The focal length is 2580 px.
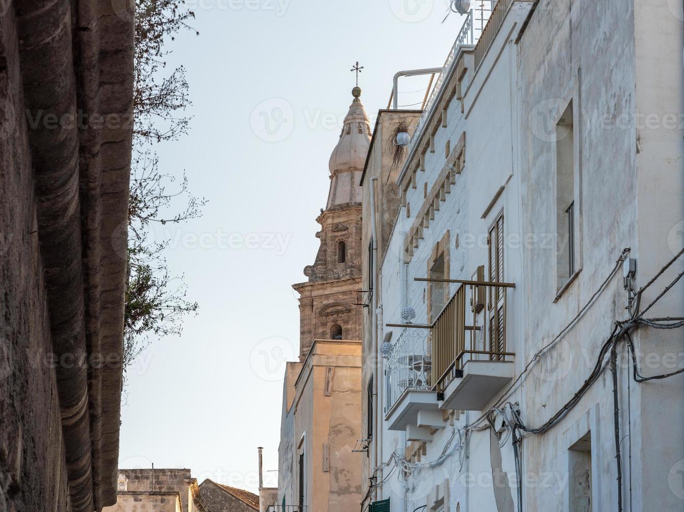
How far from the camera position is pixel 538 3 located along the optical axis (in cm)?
2638

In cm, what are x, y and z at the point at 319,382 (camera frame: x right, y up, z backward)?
(-54, -303, -6186)

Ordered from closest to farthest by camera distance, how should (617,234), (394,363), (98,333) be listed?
(98,333)
(617,234)
(394,363)

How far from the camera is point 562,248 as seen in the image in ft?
80.1

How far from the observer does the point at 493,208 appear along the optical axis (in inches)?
1149

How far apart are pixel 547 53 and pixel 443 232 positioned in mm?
9240

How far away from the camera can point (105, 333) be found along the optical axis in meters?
13.8

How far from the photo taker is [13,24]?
7.01 m

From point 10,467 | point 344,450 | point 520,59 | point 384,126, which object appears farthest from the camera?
point 344,450

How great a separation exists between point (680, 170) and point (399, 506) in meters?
18.7

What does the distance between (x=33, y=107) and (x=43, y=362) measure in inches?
123

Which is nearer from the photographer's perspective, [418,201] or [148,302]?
[148,302]

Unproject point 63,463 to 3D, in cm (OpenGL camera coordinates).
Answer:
(-173, -129, -1602)

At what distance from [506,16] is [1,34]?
2301 centimetres

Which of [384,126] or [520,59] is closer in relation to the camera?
[520,59]

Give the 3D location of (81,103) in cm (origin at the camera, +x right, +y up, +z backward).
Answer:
(-88, 52, -872)

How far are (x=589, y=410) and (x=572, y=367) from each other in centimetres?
118

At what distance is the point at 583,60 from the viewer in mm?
22971

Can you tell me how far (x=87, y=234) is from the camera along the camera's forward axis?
10516mm

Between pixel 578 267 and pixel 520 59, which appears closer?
pixel 578 267

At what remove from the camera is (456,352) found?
2775 cm

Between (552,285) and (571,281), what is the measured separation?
1285 mm

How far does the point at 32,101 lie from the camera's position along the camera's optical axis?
25.5 ft
